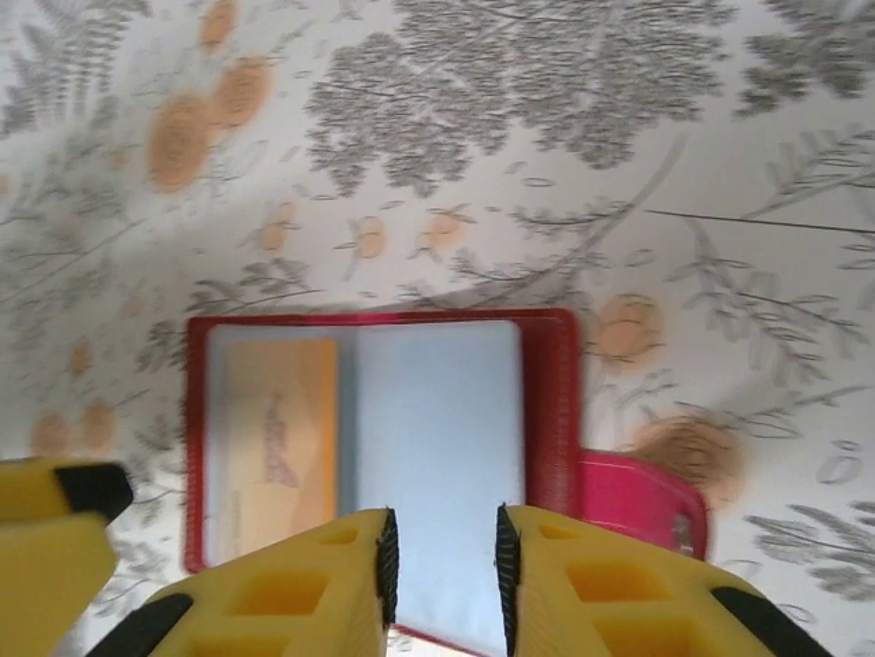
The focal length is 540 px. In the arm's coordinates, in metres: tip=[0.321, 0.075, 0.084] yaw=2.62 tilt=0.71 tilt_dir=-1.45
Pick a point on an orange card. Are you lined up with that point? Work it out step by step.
Orange card: at (280, 383)
Going straight down, the gripper lands at: (556, 473)
Offset right in the picture ≈ -0.096 m
Offset up in the picture ≈ 0.027 m
Picture right, in the arm's axes = (cos(yaw), sin(yaw)) = (cos(2.62), sin(2.62)) = (-0.867, 0.498)
Picture up, in the arm's axes = (-sin(yaw), cos(yaw)) = (-0.498, -0.867)
Move = offset right × picture right + offset up × picture up = -0.096 × (-0.867, 0.498) + 0.027 × (-0.498, -0.867) = (0.070, -0.071) m
Target = tip + move = (0.321, 0.075) + (0.070, -0.071) = (0.391, 0.004) m
Length of the move = √(0.070² + (-0.071)²) = 0.100 m
Lined up (within 0.02 m)? 0.100 ≥ 0.02, so no
